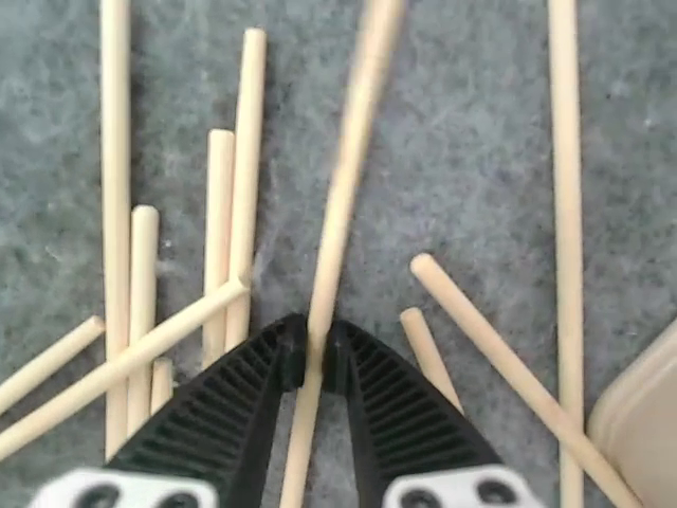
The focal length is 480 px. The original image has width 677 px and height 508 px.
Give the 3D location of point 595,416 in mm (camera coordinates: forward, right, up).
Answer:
(122, 63, -41)

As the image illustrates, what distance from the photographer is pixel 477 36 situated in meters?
0.108

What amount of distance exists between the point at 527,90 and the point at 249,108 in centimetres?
6.4

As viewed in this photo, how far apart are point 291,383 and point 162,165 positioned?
0.059 m

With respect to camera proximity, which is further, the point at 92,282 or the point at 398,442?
the point at 92,282

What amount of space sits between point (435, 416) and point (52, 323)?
0.312ft

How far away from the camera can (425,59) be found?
109mm

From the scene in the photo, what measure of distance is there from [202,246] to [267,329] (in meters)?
0.026

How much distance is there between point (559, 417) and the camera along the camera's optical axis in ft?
0.389

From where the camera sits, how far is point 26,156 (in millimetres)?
112

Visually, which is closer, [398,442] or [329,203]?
[398,442]

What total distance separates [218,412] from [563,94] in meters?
0.101

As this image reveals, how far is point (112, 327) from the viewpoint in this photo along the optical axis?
11.6 cm

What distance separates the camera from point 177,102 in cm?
11.0

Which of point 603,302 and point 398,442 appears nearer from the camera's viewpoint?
point 398,442

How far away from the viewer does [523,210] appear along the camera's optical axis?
0.115 meters

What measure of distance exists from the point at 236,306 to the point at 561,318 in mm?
79

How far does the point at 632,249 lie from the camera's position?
0.384 ft

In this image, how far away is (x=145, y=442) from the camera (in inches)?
3.26

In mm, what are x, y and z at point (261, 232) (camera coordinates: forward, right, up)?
(115, -21, 5)

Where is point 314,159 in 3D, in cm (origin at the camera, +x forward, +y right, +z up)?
(11.3, -0.8, 2.2)
